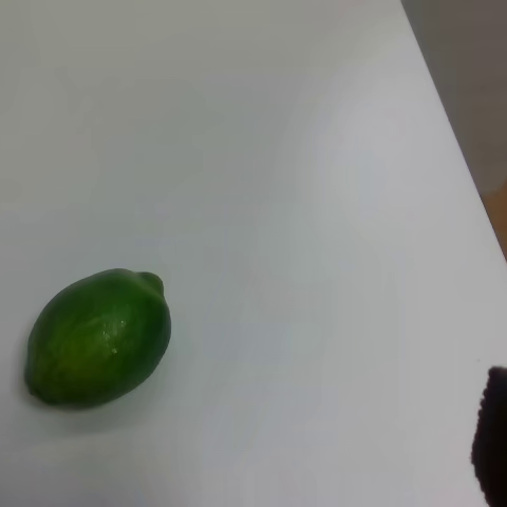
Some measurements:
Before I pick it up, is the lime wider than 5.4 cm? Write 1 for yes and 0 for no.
1
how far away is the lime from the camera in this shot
33.5 cm
